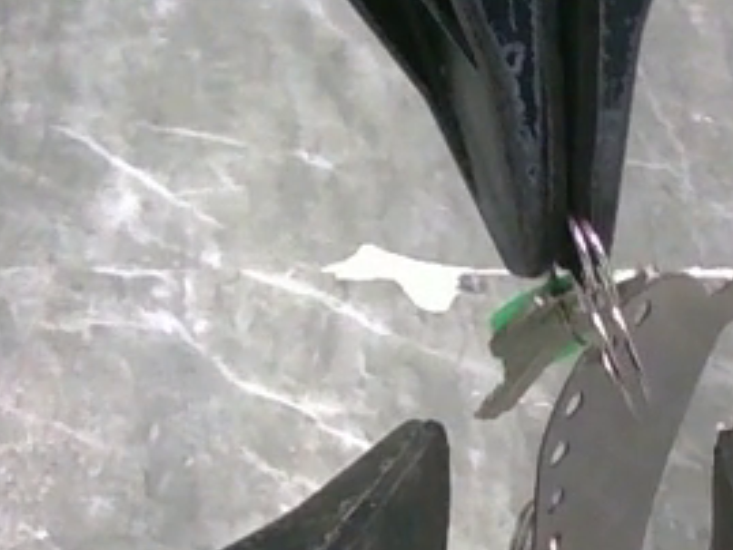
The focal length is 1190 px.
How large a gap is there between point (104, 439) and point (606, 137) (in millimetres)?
192

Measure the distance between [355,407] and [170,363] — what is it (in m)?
0.047

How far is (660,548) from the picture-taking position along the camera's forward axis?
0.284 m

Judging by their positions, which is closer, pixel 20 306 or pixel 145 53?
pixel 20 306

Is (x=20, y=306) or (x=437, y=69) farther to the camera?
(x=20, y=306)

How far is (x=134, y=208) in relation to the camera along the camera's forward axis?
0.327m

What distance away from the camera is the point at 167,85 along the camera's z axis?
0.342 metres

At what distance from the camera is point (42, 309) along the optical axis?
0.318 meters

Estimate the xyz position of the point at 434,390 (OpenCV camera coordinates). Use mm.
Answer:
(18, 30, 303)

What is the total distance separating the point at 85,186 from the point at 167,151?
0.88 inches

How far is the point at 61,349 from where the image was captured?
313 millimetres

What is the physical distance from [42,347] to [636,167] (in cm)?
16.1

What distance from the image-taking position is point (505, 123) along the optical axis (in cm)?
14.1

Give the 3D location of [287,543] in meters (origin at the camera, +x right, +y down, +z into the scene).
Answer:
(-0.006, 0.024, 0.108)

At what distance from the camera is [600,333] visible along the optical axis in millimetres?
166

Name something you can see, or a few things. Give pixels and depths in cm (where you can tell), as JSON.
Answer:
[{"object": "blade", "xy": [652, 480]}, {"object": "green tag", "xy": [527, 317], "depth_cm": 17.8}]

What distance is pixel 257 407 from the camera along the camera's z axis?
11.98 inches
